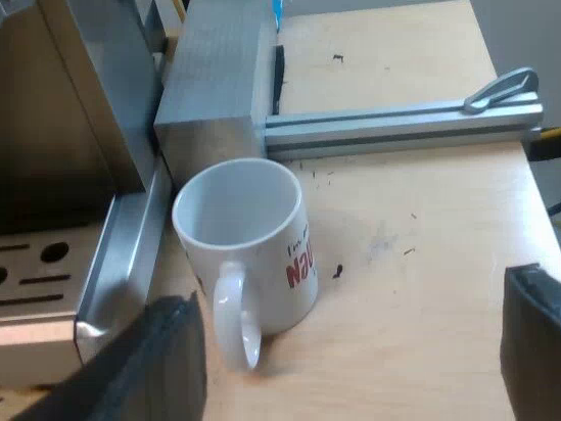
**Question:** Let me know the length of the white mug near [239, 214]. Reply in plain English.
**Answer:** About 4.7 inches, I think.

**Question:** the white mug near [239, 214], width
Reply in plain English.
**Answer:** Around 2.8 inches across.

